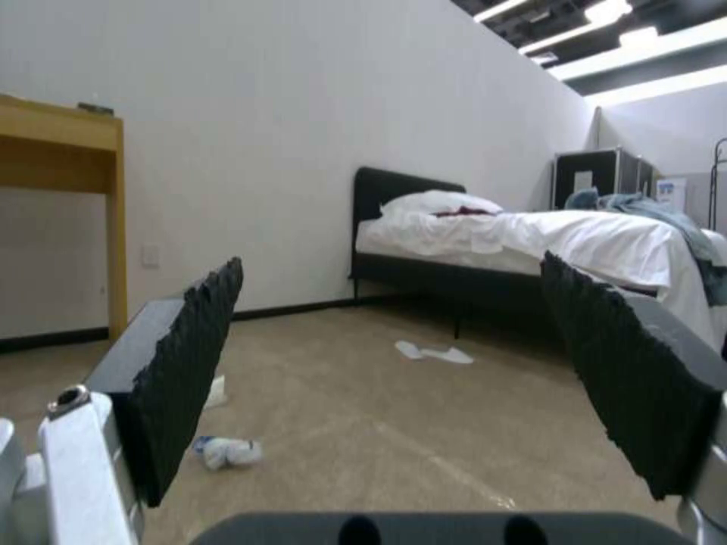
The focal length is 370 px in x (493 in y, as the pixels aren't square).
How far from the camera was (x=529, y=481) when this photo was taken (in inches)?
38.34

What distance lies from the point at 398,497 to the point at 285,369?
87.5cm

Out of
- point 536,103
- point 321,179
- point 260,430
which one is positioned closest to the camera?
point 260,430

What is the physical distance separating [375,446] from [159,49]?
1.97m

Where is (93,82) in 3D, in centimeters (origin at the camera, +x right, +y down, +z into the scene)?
(-135.9, -71.7, 185.0)

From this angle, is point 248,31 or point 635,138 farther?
point 635,138

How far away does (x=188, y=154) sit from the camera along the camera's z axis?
7.115ft

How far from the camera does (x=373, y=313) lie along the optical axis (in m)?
2.74

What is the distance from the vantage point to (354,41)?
283.2cm

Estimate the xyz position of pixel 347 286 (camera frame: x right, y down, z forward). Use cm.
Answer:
(-13.1, 8.1, 292.7)

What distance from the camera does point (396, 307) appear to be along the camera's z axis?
2941 millimetres

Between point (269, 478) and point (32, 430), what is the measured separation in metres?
0.76

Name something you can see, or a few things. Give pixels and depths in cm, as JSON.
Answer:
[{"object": "bed", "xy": [530, 241], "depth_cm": 182.9}]

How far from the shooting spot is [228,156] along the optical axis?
2.31 metres

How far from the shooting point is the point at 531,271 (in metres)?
1.83

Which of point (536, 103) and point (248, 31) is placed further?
point (536, 103)

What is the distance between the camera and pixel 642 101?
532.2 cm

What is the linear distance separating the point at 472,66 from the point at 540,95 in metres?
1.40
